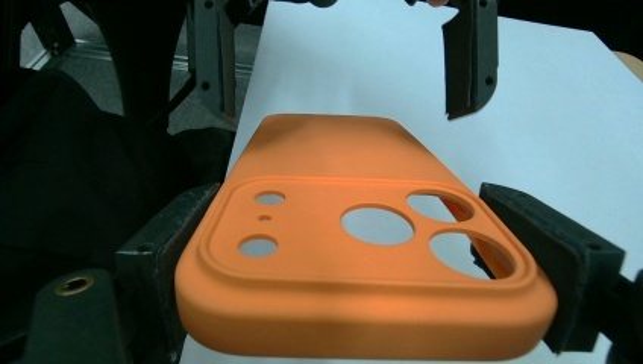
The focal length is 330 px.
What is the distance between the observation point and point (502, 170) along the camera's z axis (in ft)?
0.938

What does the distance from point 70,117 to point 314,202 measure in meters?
0.261

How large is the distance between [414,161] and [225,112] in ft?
0.233

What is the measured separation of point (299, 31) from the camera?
0.376 meters

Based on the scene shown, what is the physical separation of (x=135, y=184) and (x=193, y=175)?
0.085 metres

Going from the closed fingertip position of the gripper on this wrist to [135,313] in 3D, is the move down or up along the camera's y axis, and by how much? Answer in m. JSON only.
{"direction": "down", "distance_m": 0.017}

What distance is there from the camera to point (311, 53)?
0.351 metres

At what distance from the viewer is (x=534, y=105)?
0.361 meters

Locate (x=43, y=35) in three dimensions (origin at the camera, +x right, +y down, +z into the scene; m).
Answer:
(-1.083, -0.569, 1.277)

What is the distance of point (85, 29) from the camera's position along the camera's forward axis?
1426 millimetres

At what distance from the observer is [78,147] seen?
23.5 cm

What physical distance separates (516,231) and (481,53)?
0.078 meters

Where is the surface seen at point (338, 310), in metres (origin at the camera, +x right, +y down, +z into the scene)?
(0.003, 0.020, 0.051)

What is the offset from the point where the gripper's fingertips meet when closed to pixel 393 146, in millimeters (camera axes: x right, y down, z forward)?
(19, -20, 16)

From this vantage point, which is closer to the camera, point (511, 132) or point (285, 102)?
point (285, 102)

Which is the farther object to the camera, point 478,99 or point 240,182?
point 478,99

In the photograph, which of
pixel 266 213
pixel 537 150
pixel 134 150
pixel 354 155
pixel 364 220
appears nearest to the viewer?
pixel 266 213

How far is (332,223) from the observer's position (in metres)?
0.070

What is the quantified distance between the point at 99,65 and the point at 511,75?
147.8cm

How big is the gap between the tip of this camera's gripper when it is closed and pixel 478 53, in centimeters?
7.3

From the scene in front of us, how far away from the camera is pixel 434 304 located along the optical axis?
0.053m

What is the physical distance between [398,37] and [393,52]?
0.039 meters

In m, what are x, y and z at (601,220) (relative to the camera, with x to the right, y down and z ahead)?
(0.229, 0.032, 0.267)

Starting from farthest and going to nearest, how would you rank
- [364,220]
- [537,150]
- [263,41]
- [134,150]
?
[263,41]
[537,150]
[134,150]
[364,220]

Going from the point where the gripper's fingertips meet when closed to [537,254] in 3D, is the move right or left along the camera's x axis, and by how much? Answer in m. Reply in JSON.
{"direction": "right", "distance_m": 0.033}

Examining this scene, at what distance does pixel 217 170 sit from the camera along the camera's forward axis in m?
0.348
